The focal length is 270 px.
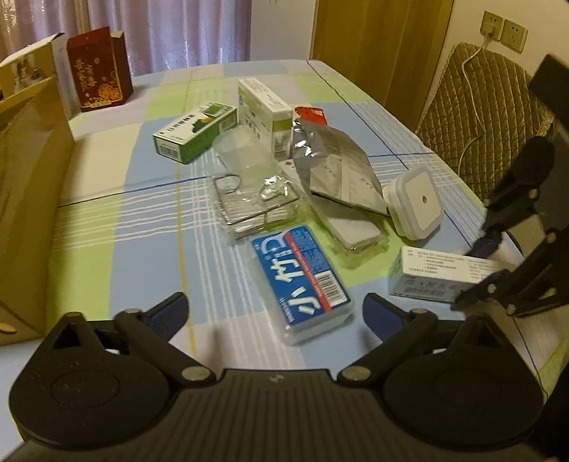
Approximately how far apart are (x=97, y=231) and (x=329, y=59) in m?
0.72

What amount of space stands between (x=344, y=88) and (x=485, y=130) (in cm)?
45.9

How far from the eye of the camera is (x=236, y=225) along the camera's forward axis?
0.24m

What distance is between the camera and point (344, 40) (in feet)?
2.01

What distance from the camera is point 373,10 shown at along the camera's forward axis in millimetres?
547

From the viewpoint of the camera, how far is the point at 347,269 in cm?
23.6

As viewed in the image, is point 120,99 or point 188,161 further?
point 120,99

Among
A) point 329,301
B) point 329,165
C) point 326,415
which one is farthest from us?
point 329,165

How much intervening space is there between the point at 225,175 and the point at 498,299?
0.948 ft

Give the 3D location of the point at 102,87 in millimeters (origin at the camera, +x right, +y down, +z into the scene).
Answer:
(-336, -268, 371)

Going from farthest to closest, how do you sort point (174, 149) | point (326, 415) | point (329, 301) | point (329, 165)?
point (174, 149), point (329, 165), point (329, 301), point (326, 415)

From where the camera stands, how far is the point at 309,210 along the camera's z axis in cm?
27.8

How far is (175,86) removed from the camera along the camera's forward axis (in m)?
0.48

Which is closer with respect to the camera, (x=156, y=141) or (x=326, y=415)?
(x=326, y=415)

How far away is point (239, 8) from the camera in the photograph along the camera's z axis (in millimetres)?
1041

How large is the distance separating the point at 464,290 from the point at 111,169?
417mm

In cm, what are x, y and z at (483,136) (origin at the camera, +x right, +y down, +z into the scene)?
(58.0, -27.1, 60.0)

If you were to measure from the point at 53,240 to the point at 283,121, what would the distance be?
28.9 cm

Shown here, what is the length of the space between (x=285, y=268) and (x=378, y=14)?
78.7 centimetres

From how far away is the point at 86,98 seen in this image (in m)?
0.38

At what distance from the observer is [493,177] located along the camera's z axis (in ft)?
1.94

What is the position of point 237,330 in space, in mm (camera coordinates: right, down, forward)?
(-34, 74, 192)

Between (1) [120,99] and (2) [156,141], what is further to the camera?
(1) [120,99]
